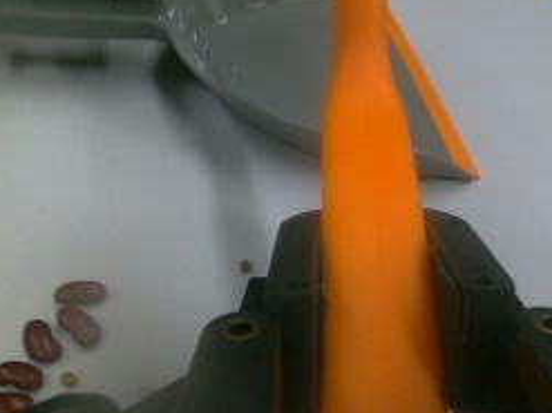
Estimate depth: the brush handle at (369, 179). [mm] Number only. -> 86
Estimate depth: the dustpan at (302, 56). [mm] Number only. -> 288
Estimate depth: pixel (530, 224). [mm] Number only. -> 226
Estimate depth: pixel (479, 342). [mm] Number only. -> 71
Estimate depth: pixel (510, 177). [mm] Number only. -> 246
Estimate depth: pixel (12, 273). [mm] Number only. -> 184
